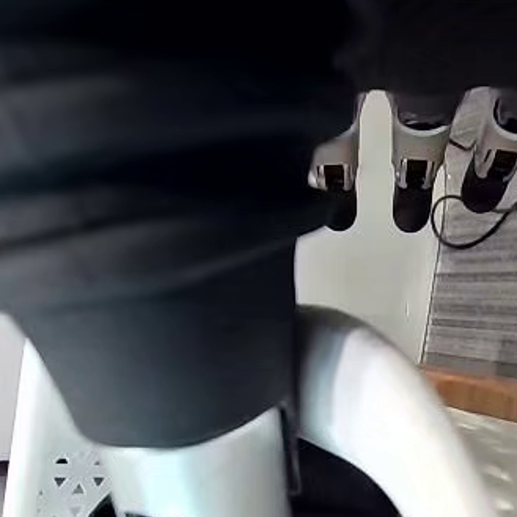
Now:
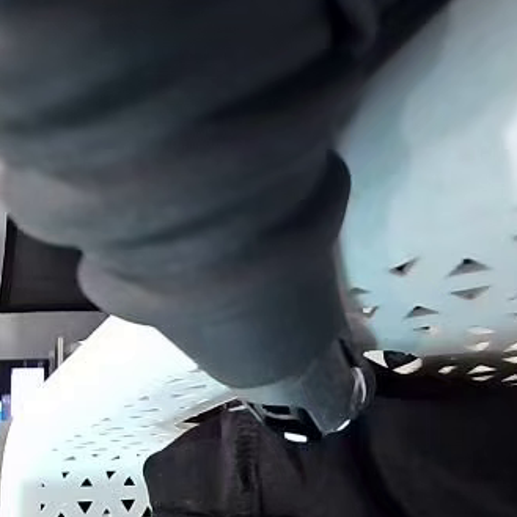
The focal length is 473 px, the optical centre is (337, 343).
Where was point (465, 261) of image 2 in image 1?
moved
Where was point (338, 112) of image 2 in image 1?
moved
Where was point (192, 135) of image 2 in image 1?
on the gripper
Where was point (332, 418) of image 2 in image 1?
on the gripper
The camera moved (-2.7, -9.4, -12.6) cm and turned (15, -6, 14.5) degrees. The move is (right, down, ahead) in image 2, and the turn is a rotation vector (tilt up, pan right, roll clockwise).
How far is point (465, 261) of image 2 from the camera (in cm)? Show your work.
Same point in image 1: it moved, so can't triangulate
Estimated depth: about 8.4 cm
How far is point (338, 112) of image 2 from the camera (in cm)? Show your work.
Same point in image 1: it moved, so can't triangulate
Estimated depth: about 5.1 cm
